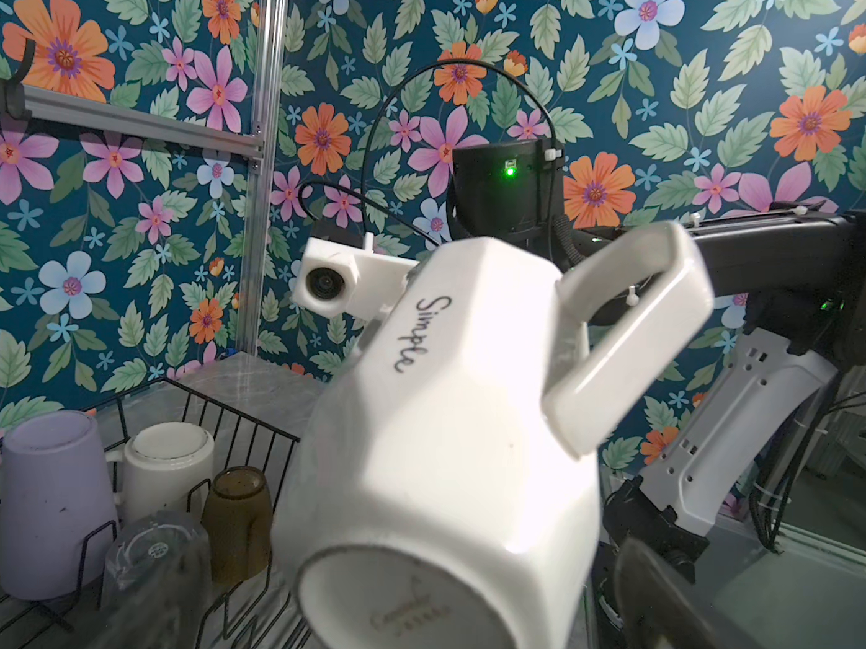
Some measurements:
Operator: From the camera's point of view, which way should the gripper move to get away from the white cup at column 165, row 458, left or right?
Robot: Right
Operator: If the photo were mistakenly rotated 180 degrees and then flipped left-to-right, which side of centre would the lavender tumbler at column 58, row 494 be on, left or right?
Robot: Left
